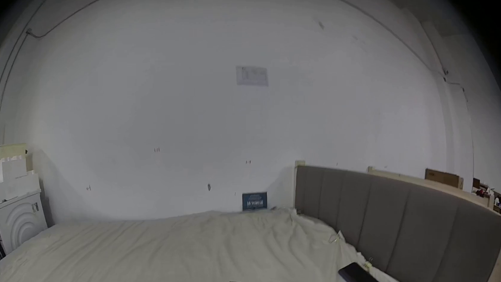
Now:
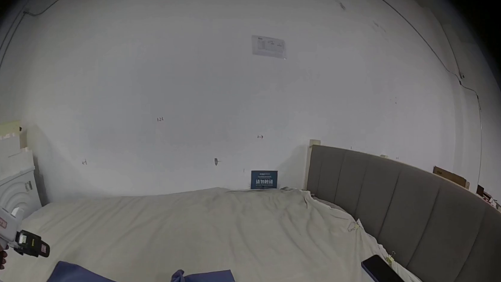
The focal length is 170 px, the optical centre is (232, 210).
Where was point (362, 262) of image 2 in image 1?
[340, 270]
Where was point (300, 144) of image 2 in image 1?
[286, 166]
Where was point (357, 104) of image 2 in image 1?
[340, 120]
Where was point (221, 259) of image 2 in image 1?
[209, 273]
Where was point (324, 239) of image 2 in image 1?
[304, 252]
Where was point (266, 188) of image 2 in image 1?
[257, 209]
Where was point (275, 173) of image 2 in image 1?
[264, 194]
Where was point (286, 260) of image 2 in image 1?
[266, 271]
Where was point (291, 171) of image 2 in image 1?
[279, 192]
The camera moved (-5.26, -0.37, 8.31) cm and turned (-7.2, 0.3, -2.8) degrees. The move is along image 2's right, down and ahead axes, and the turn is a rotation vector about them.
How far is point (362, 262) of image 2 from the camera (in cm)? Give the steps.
In image 1: (340, 270)
Lens distortion: too large to triangulate
Depth ≈ 38.2 cm
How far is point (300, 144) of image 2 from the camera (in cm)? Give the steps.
In image 1: (286, 166)
Lens distortion: too large to triangulate
Depth ≈ 101.0 cm
